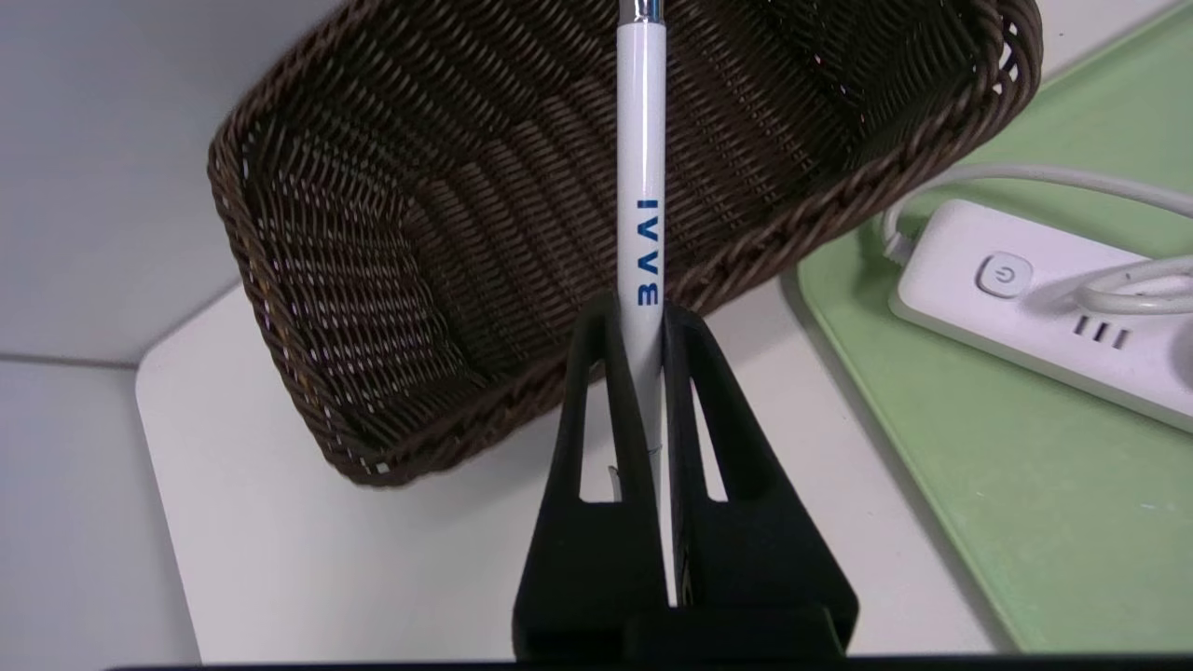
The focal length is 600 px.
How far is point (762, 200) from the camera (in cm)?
28.6
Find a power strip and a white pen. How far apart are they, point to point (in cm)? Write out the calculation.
Power strip: at (995, 271), depth ~ 23.2 cm
White pen: at (644, 301), depth ~ 12.4 cm
Offset in the image plane ~ 14.7 cm
Depth offset = 23.2 - 12.4 = 10.8 cm
Distance = sqrt(offset in the image plane**2 + depth offset**2) = sqrt(14.7**2 + 10.8**2) = 18.2 cm
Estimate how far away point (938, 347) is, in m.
0.264
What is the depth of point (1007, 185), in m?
0.262
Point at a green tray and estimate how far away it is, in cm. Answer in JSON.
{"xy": [1054, 476], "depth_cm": 24.3}
